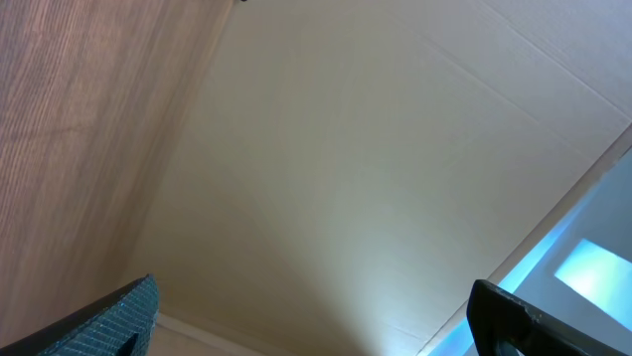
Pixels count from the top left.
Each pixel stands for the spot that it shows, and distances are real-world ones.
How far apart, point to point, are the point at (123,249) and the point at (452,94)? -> 66.1 cm
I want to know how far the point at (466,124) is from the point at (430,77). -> 11.6 cm
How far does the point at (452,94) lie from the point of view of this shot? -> 57.8 cm
